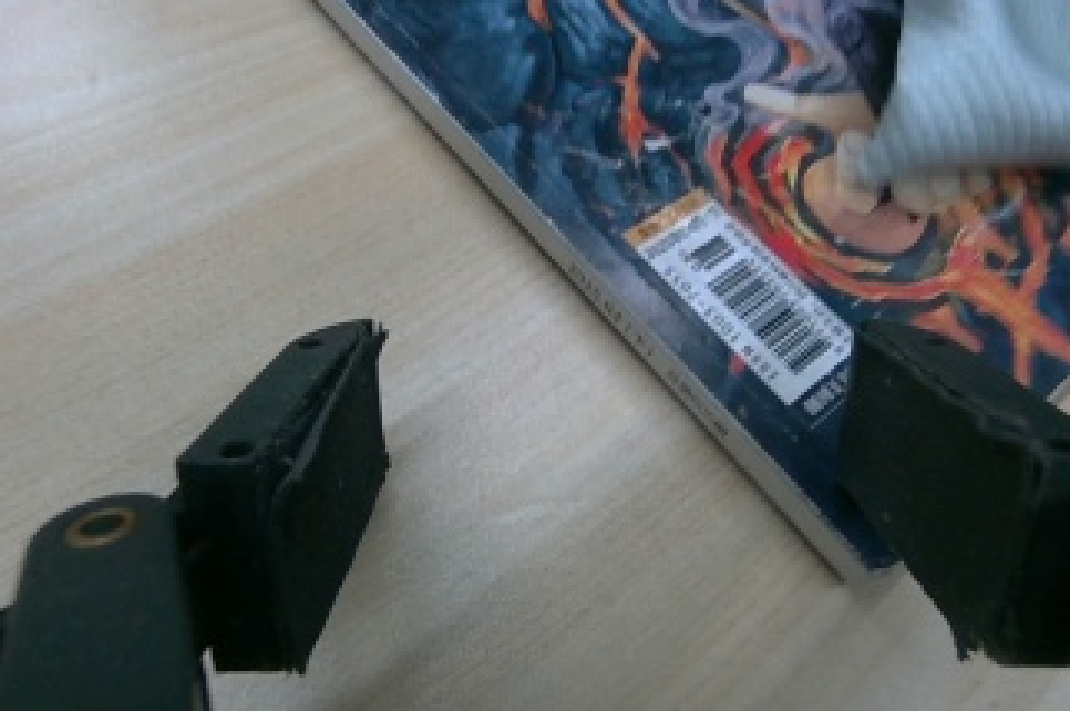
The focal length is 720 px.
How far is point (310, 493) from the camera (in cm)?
6.9
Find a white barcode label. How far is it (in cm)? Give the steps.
Pixel: (775, 323)
Endpoints: (662, 212), (826, 376)
Apparent size = √((826 - 662)² + (376 - 212)²) = 232 px
True size ≈ 3.9 cm
Distance from the camera = focal length · true size / apparent size = 720 · 3.9 / 232 = 12.1 cm
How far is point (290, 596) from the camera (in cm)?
6.5
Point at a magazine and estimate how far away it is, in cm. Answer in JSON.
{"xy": [639, 58], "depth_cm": 14.9}
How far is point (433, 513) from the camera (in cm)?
10.7
